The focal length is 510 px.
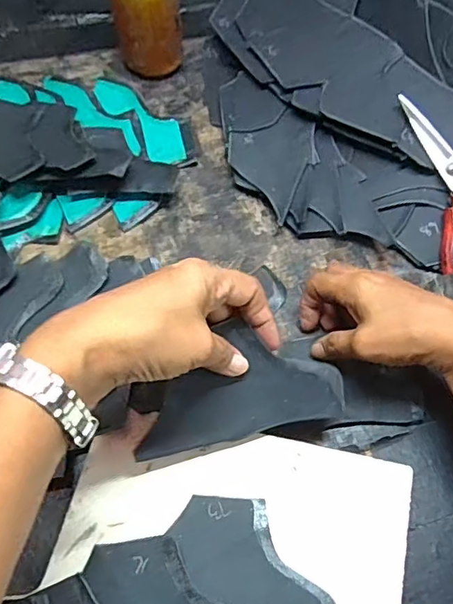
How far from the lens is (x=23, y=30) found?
0.620 metres

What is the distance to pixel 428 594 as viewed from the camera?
0.307m

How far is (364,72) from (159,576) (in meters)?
0.446

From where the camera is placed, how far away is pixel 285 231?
47.6cm

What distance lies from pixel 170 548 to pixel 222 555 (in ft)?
0.107

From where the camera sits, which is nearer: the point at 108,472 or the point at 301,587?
the point at 301,587

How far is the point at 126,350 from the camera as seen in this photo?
256 mm

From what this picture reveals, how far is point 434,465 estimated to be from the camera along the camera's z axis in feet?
1.174

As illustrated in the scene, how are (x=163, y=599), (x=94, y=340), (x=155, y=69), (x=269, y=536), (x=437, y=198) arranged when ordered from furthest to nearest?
(x=155, y=69)
(x=437, y=198)
(x=269, y=536)
(x=163, y=599)
(x=94, y=340)

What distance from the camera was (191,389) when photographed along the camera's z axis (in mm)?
330

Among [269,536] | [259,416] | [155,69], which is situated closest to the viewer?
[269,536]

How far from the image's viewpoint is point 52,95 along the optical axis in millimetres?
551

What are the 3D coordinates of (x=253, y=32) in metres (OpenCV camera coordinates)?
(0.030, -0.254, 0.556)

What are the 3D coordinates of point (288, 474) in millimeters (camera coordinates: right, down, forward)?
(42, 118, 334)

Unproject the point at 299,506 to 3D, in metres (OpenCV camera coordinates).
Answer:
(0.048, 0.136, 0.322)

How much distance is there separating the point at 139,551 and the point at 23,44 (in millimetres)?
550

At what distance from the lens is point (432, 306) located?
33.1cm

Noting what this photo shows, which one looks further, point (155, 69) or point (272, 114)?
point (155, 69)

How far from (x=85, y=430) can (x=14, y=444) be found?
3.8cm

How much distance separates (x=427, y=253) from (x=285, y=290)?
13.2 cm

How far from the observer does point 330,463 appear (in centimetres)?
33.9

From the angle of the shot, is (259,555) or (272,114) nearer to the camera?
(259,555)

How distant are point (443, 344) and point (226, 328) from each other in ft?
0.460
